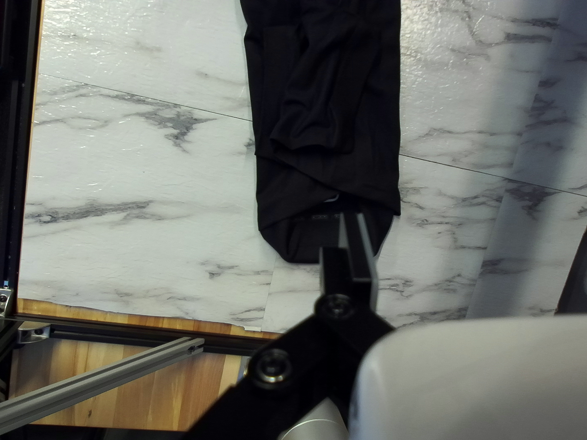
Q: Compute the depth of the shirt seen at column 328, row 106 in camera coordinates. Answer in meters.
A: About 0.503 meters.
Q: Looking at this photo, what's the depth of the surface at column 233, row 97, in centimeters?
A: Its depth is about 52.1 centimeters.
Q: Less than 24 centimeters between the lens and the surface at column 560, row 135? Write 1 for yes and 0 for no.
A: 0
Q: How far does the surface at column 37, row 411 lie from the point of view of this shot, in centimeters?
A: About 39.9 centimeters from the camera.
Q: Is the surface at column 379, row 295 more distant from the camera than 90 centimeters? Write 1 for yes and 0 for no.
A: 0
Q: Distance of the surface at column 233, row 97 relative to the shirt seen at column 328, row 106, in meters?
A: They're about 0.116 meters apart.
